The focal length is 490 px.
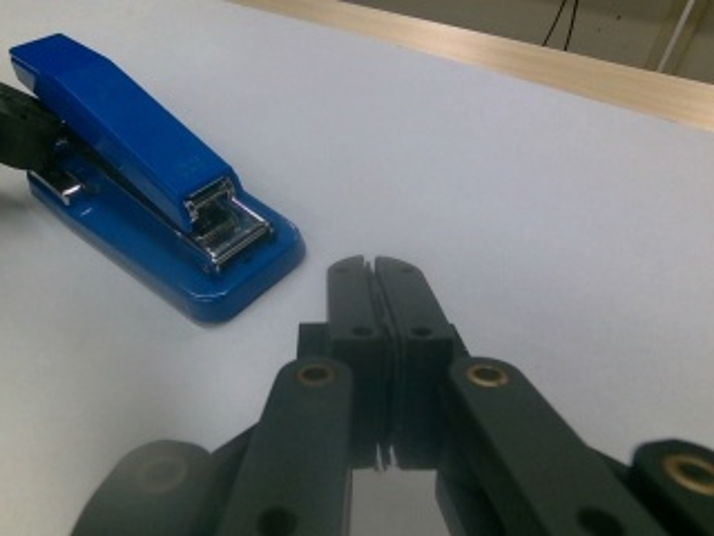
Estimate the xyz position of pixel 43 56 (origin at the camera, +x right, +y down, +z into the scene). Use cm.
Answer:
(-11.7, -7.9, 17.3)

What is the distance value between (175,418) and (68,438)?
30 mm

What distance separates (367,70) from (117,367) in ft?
0.72

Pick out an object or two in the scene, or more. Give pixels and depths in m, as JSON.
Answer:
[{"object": "blue stapler", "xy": [134, 135], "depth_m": 0.157}]

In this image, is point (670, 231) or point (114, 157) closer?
point (114, 157)

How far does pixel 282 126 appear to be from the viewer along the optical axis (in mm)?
243

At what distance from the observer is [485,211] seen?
19.6 centimetres

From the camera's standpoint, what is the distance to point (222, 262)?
0.16 metres

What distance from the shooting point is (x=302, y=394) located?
63 millimetres

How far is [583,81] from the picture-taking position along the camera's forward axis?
0.32 meters

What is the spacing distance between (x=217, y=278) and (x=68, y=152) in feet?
0.31

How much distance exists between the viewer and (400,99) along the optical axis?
0.26 m

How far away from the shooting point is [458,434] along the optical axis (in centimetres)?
6.5

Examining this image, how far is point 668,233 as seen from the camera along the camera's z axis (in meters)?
0.19

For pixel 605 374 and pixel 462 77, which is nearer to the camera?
pixel 605 374

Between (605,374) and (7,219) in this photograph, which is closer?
(605,374)

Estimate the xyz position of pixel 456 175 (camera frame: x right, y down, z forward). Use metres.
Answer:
(0.043, -0.040, 0.214)

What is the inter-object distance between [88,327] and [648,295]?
0.19 m
